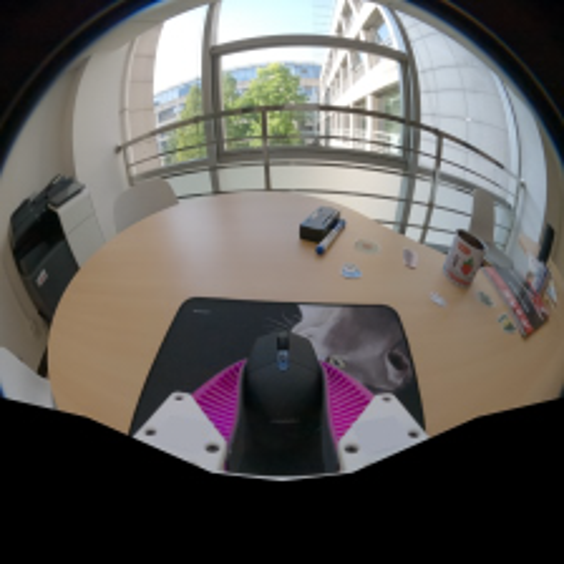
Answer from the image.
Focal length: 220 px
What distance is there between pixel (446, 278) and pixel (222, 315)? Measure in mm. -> That's roughly 388mm.
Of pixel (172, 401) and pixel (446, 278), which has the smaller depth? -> Pixel (172, 401).
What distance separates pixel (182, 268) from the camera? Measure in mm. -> That's 372mm.
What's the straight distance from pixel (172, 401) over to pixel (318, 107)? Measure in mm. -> Estimated: 1618mm.
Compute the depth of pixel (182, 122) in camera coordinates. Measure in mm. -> The camera is 1216mm from pixel (182, 122).
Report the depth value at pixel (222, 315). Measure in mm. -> About 276mm from the camera.
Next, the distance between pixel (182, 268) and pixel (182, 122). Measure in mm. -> 1577mm or so.
